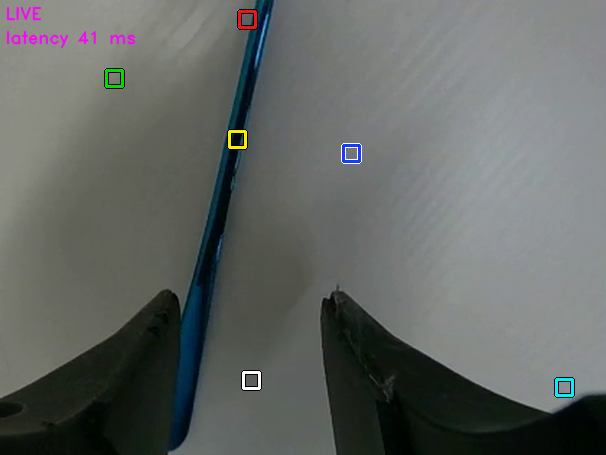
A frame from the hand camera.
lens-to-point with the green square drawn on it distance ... 142 millimetres.
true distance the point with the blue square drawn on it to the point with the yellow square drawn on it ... 31 millimetres.
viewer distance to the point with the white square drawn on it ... 176 millimetres.
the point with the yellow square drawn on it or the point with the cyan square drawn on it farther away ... The point with the cyan square drawn on it.
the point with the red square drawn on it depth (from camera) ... 139 millimetres.
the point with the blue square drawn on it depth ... 154 millimetres.
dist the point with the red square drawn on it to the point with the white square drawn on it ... 106 millimetres.
